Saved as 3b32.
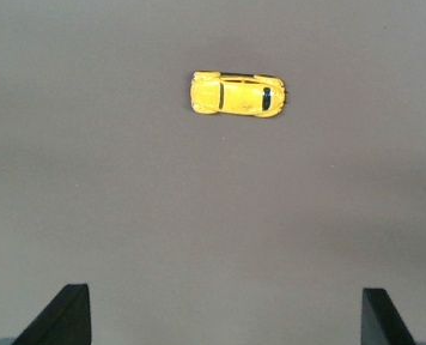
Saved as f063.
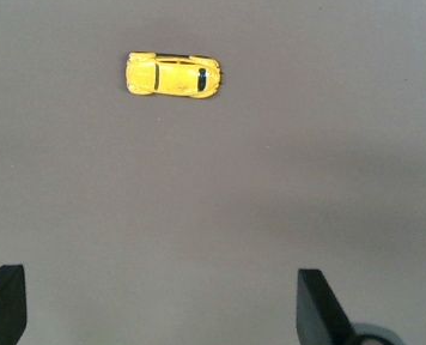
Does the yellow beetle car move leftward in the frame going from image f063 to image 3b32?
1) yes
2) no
2
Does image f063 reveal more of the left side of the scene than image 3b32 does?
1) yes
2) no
2
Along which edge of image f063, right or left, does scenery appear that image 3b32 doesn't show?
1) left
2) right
2
